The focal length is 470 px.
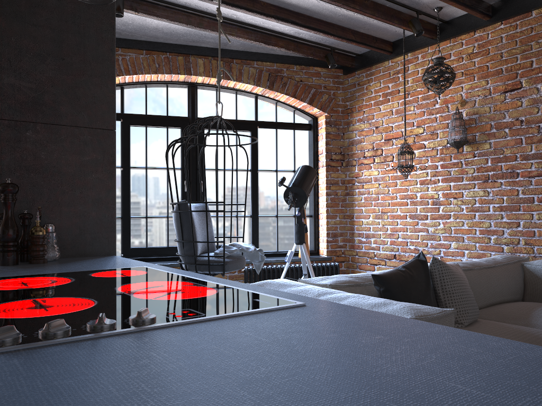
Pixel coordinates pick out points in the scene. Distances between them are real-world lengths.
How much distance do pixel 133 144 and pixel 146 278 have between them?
42025 millimetres

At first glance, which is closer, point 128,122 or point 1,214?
point 1,214

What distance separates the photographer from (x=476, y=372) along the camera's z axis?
0.47 meters

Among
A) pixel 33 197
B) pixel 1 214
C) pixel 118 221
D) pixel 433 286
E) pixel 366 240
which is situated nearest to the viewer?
pixel 1 214

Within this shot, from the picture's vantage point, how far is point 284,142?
43.0 metres

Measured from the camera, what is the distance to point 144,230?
1623 inches

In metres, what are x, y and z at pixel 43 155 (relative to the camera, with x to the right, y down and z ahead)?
(-0.84, -0.19, 1.73)

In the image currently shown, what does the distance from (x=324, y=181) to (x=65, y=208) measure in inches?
149

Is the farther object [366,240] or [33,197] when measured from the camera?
[366,240]

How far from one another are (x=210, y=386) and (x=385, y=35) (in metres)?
4.65

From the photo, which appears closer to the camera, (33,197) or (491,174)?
(33,197)

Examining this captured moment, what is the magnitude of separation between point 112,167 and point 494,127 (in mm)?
3267

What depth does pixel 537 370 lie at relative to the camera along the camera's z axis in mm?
468

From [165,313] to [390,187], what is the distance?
431 centimetres

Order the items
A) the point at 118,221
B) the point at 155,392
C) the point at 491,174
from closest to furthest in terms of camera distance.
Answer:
the point at 155,392 → the point at 491,174 → the point at 118,221

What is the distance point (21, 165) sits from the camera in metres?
1.68

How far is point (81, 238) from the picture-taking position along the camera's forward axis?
1798 millimetres

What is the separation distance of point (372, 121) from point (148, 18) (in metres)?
2.45

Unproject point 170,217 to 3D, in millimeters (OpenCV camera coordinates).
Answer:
(-1070, 122, 4983)

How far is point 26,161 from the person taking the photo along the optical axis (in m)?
1.69

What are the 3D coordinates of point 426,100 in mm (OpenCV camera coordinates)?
(1478, -1005, 4451)

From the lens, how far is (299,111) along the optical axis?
5417mm

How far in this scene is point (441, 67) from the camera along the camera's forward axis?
4008mm
